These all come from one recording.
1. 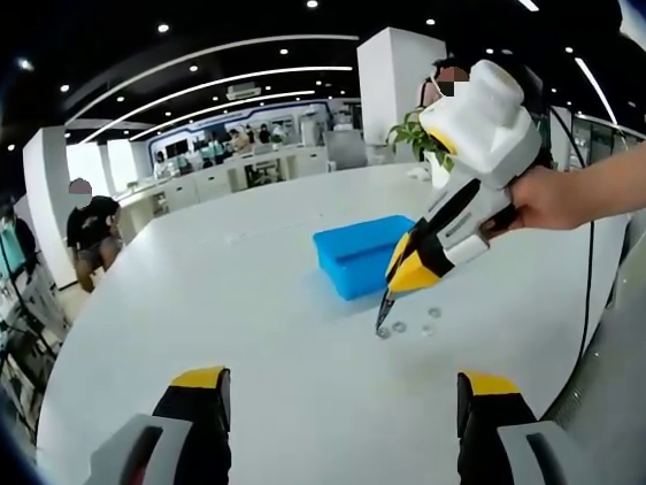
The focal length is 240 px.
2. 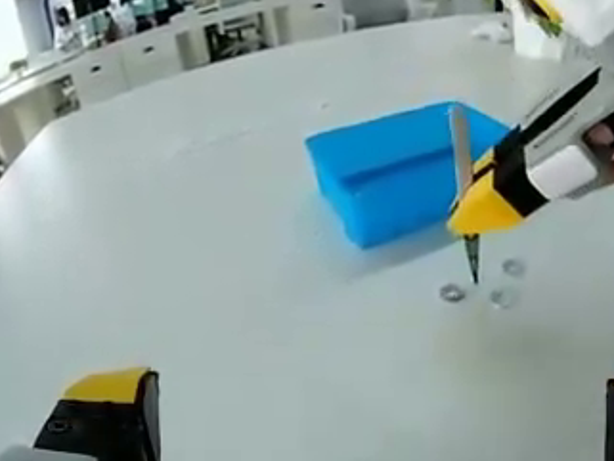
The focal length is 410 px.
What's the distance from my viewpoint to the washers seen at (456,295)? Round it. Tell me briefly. 26 cm from the camera.
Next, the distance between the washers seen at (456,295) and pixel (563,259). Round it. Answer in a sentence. It comes to 9 cm.
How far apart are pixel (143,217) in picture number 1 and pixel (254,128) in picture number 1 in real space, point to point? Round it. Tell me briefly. About 309 cm, straight-line.
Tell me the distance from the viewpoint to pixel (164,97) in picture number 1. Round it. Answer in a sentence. I'd estimate 330 cm.
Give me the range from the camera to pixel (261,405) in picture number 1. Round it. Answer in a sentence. It's roughly 19 cm from the lens.
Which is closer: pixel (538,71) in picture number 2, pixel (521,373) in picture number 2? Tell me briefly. pixel (521,373) in picture number 2
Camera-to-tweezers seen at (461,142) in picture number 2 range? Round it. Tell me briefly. Depth: 21 cm.
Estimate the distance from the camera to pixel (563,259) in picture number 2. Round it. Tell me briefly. Depth: 25 cm.
